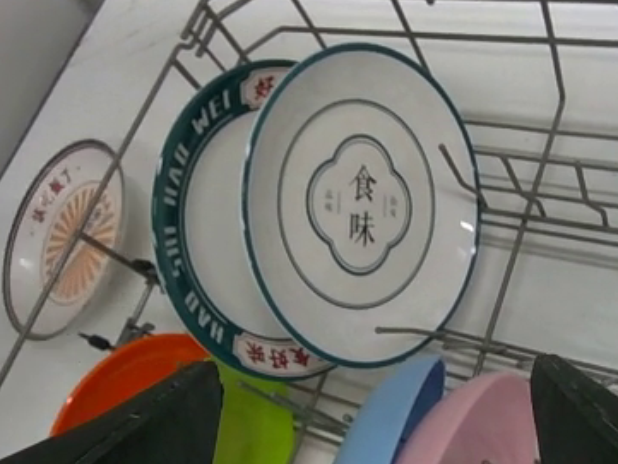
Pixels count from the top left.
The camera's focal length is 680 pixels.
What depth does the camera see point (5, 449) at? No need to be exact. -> Roughly 63 cm from the viewpoint.
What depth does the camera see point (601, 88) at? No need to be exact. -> Roughly 51 cm from the viewpoint.
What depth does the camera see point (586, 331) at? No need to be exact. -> Roughly 44 cm from the viewpoint.
